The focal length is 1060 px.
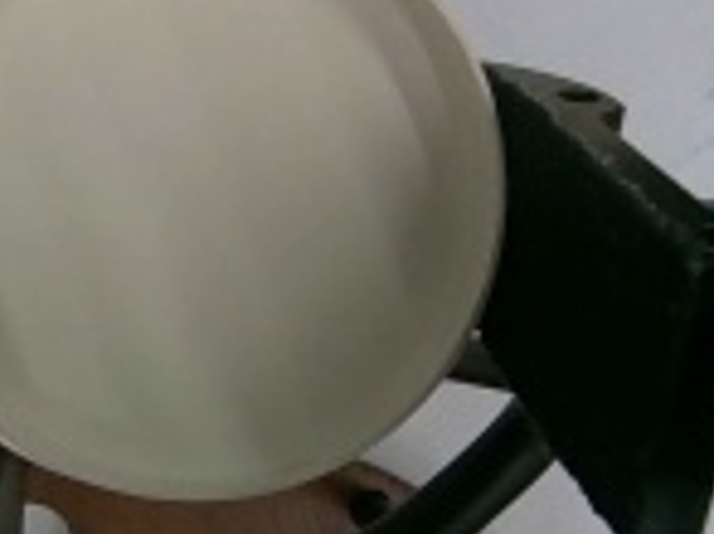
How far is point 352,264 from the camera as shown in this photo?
0.10 m

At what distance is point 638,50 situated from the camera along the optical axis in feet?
0.86

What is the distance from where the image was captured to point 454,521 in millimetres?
105

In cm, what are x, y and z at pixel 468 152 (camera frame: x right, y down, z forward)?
(0.9, -1.0, 10.0)

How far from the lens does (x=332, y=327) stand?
97mm

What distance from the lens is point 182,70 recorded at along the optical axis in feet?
0.31

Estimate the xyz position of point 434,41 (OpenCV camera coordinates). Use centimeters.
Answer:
(0.7, -2.0, 9.9)

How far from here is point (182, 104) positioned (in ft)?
0.31

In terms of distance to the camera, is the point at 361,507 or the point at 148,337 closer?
the point at 148,337

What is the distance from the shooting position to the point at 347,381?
97 mm

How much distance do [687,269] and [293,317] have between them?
3.2 centimetres

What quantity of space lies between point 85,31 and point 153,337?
0.03 metres

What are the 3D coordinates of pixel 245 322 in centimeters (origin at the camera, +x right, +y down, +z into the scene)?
(-1.0, 0.5, 9.6)

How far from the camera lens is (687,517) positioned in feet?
0.30

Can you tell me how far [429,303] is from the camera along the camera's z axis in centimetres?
9.9

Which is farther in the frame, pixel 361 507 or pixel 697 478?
pixel 361 507
